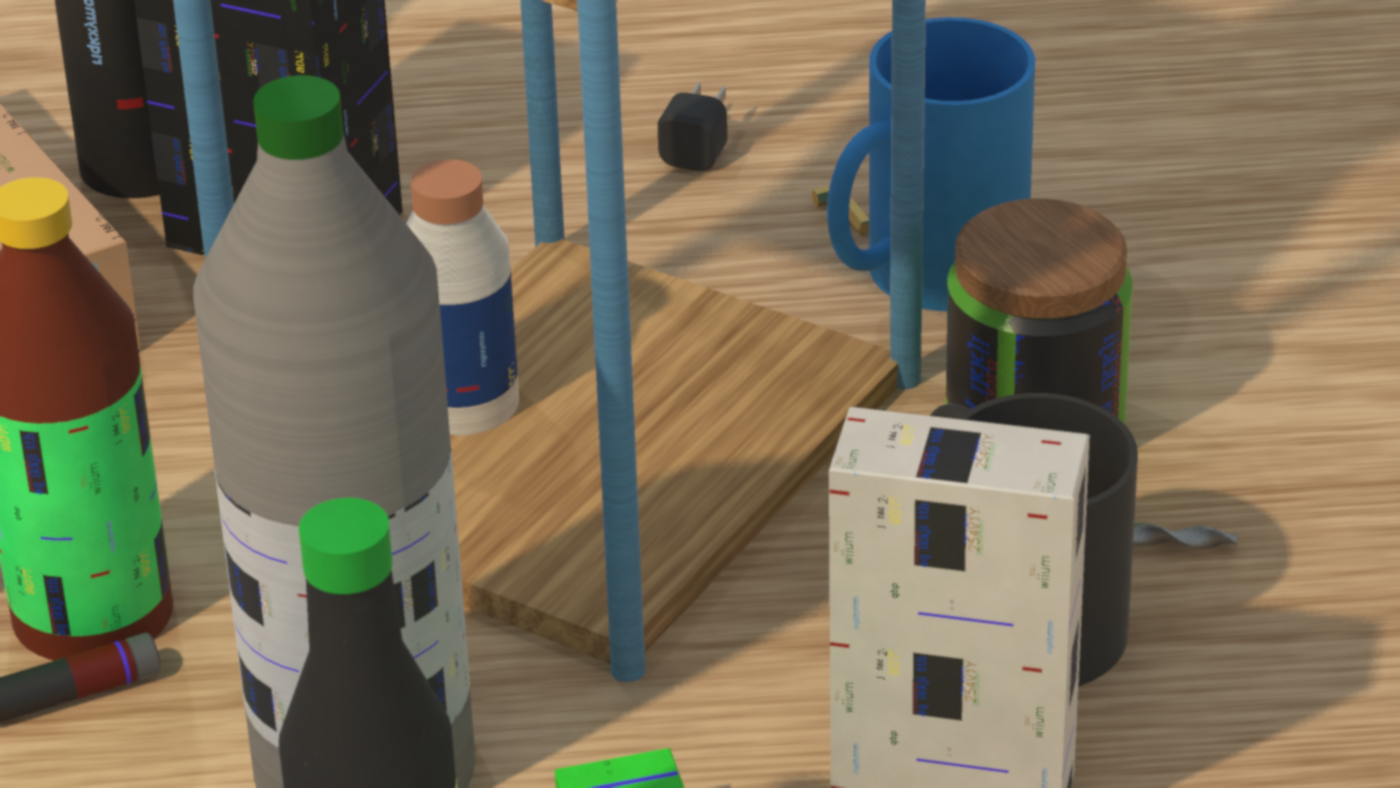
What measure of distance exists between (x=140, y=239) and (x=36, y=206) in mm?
348

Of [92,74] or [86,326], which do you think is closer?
[86,326]

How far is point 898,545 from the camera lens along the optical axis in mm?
1417

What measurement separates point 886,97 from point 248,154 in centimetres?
29.5

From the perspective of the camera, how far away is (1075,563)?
142.0 cm

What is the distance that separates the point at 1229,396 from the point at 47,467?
20.75 inches

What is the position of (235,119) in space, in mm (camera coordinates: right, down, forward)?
(-212, -125, 1760)

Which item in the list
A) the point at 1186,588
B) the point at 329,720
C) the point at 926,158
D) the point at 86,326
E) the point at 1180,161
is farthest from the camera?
the point at 1180,161

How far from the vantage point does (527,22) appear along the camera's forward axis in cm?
172.5

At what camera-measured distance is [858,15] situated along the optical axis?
6.491ft

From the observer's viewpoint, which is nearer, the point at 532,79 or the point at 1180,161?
the point at 532,79

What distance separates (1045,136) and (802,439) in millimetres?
286

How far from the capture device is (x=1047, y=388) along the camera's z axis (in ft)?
5.358

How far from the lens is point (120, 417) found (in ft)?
5.003

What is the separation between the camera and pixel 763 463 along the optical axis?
65.23 inches

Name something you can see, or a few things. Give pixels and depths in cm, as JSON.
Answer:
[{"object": "jar", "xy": [1039, 306], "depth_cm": 161.2}, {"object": "bottle", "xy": [72, 442], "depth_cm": 151.7}]

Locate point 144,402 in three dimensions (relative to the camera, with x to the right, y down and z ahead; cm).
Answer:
(-22.2, 0.3, 154.6)

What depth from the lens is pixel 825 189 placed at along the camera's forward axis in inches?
72.33
